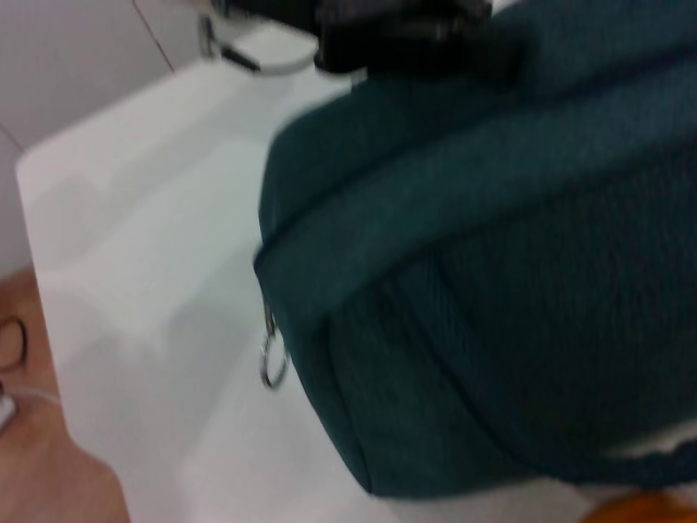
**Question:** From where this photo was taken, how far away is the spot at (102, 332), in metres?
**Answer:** 0.452 metres

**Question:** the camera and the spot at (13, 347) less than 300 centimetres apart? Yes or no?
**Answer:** yes

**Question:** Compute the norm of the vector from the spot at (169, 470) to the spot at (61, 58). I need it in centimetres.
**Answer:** 107.0 centimetres

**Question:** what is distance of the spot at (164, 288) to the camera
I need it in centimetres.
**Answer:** 46.2 centimetres

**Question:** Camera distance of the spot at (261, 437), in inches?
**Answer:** 14.8 inches

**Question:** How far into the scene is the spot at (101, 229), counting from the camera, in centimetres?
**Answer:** 52.8 centimetres

